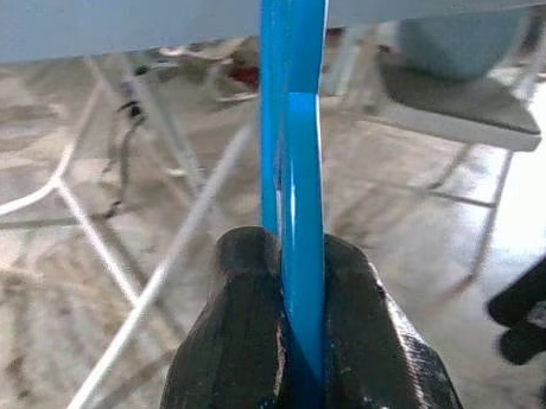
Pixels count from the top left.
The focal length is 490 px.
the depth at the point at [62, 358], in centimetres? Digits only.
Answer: 84.1
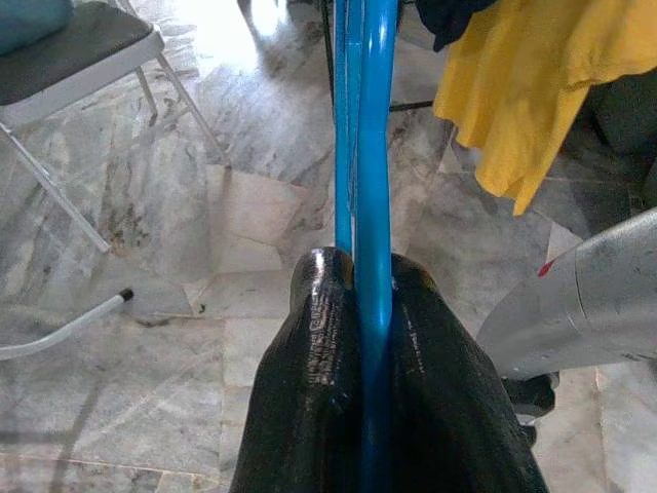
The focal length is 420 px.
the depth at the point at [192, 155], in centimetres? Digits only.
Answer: 124.3
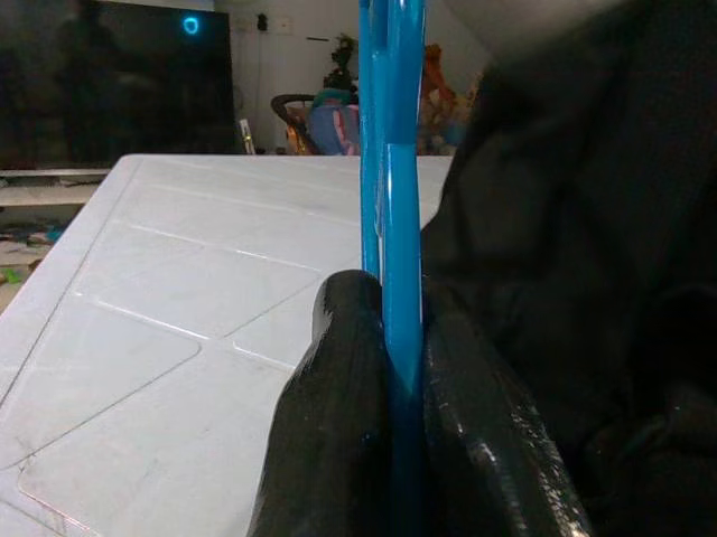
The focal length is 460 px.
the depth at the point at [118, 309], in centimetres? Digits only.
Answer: 28.9
